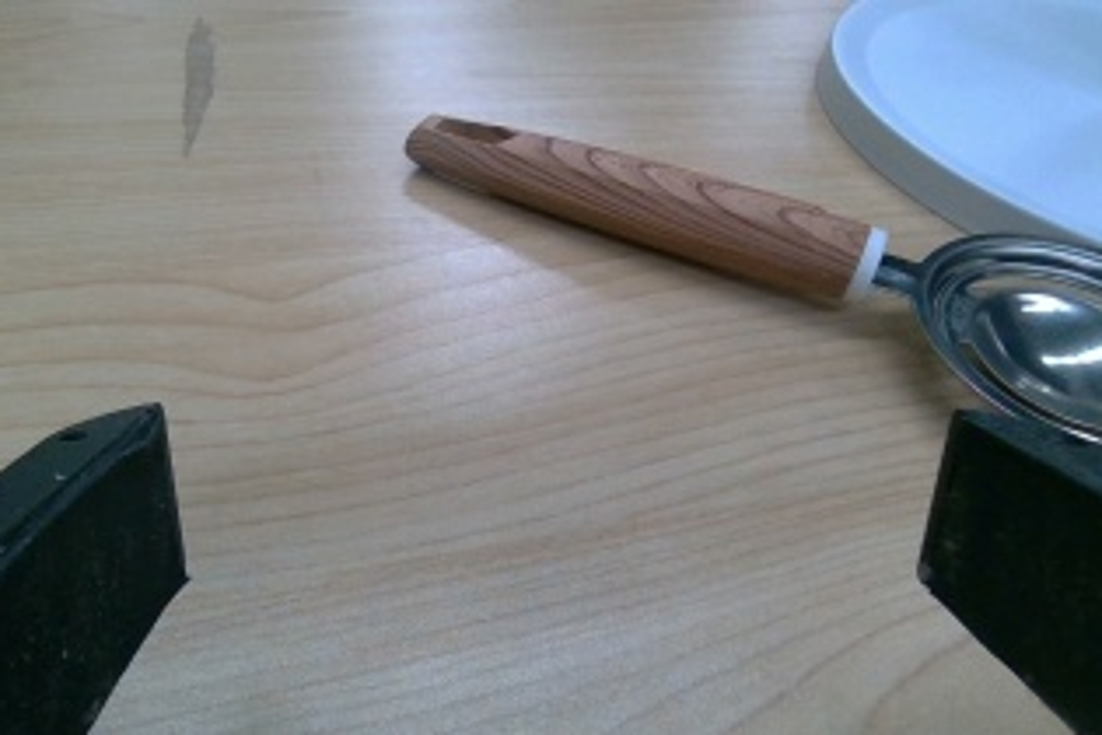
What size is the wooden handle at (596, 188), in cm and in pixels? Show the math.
True size ≈ 12.0 cm
Opposite edges: (412, 134), (872, 269)
Size in pixels = √((872 - 412)² + (269 - 134)²) = 479 px
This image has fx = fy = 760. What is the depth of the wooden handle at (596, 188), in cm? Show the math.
Depth = focal length × true size / size in pixels = 760 × 12.0 / 479 = 19.0 cm
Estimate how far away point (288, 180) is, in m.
0.206
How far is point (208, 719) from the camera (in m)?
0.113
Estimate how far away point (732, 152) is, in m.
0.231
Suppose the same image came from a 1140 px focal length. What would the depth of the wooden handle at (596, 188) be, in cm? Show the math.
Depth = focal length × true size / size in pixels = 1140 × 12.0 / 479 = 28.6 cm
